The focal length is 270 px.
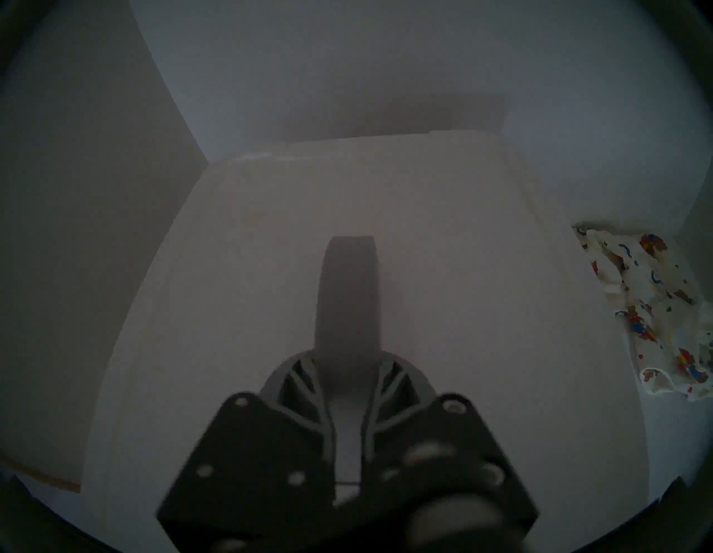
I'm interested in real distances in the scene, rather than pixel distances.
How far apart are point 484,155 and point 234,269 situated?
209 mm

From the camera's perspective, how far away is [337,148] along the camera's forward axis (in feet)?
0.734

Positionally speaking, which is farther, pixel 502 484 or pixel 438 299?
pixel 438 299

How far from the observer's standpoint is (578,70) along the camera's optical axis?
0.267m

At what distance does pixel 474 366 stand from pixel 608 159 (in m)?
0.473

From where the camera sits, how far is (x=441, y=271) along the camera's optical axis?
0.517ft

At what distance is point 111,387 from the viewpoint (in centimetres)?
13.5

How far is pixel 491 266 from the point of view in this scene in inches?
6.15

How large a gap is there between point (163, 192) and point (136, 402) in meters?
0.343

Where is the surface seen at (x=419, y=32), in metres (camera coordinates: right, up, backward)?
(0.080, 0.285, -0.278)

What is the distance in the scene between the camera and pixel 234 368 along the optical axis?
139 millimetres

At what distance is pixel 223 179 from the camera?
0.720 ft

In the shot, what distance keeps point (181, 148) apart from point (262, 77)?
17.4 cm

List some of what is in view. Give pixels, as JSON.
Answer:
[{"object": "clothing", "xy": [656, 308]}]

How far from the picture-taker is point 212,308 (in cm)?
15.8

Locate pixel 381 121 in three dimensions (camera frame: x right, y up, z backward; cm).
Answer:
(4.1, 21.9, -37.6)

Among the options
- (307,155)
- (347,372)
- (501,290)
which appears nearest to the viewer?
(347,372)

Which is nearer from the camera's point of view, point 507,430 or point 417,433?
point 417,433
